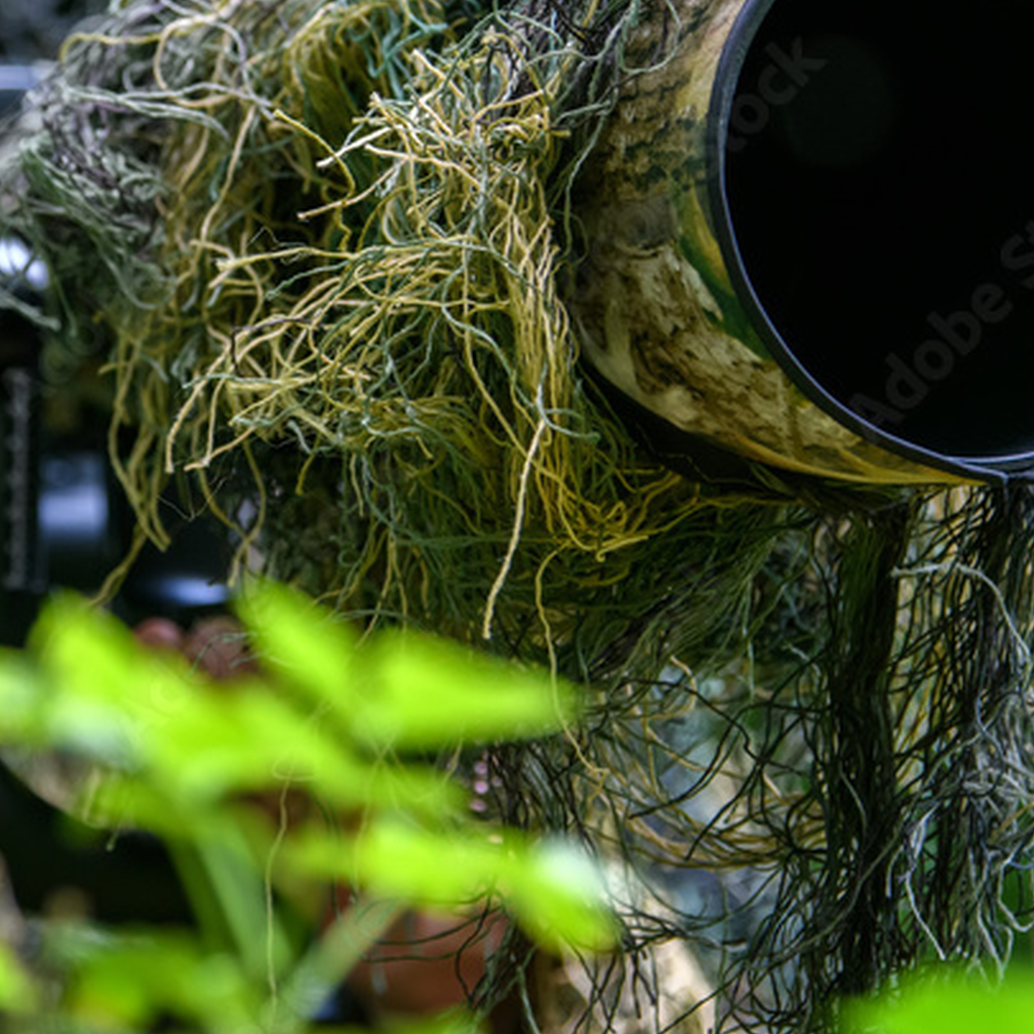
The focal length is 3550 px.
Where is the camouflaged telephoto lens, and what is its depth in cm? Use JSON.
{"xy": [917, 190], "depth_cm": 96.9}
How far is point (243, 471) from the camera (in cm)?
104.7
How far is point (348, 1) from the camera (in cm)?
100.4
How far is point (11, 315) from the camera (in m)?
1.167
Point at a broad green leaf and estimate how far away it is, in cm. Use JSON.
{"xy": [465, 876], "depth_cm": 92.1}
